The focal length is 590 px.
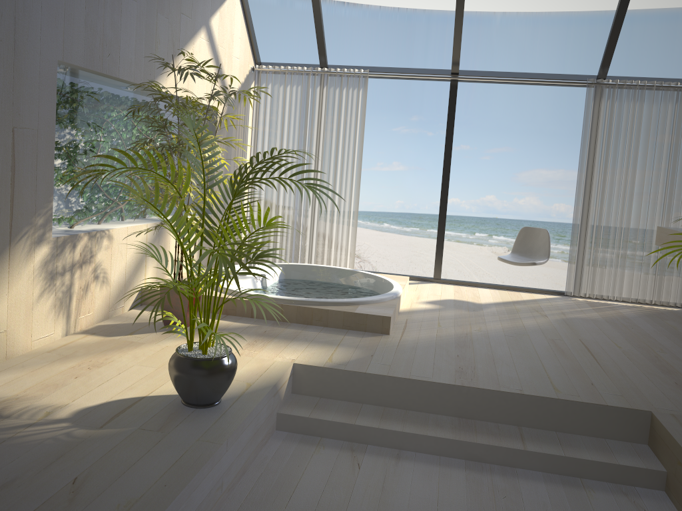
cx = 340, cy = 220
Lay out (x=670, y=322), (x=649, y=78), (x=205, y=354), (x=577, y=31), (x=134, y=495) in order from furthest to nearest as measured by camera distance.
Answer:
1. (x=577, y=31)
2. (x=649, y=78)
3. (x=670, y=322)
4. (x=205, y=354)
5. (x=134, y=495)

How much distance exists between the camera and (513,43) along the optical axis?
15.5 metres

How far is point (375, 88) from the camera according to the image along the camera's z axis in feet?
52.2

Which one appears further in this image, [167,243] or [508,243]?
[508,243]

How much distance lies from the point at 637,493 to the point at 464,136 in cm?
1385

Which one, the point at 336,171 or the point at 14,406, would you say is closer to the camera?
the point at 14,406

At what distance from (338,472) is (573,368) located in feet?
5.46

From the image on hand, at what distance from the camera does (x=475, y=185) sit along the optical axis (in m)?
15.9

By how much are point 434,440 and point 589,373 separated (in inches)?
46.0

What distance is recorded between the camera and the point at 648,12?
14.3m

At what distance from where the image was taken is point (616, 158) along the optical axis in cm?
553

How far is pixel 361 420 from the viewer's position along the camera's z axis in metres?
2.96

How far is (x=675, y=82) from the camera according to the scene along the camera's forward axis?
17.7 feet

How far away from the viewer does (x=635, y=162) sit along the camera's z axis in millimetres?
5506

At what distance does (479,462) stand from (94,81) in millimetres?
3051

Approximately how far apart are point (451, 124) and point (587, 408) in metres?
3.51

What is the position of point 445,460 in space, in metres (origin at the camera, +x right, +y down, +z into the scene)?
(0.50, 1.14, 2.81)

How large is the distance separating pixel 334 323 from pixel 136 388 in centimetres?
157

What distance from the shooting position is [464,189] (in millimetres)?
15990

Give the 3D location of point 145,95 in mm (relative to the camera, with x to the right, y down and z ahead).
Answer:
(-1390, -887, 4191)

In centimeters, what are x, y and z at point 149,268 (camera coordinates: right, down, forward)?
(-142, 36, 437)

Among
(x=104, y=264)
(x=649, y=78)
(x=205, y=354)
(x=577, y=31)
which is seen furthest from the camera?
(x=577, y=31)

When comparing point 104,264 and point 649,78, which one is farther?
point 649,78
